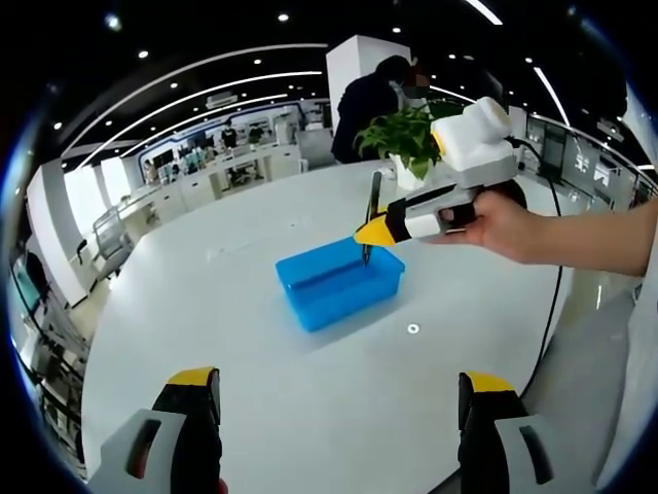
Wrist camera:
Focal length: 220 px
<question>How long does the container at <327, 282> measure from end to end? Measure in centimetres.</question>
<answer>about 18.1 cm</answer>
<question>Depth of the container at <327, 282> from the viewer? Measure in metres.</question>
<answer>about 0.372 m</answer>
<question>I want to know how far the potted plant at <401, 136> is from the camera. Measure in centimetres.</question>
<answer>about 57.1 cm</answer>
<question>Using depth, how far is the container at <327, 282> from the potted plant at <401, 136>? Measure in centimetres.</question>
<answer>about 52.1 cm</answer>
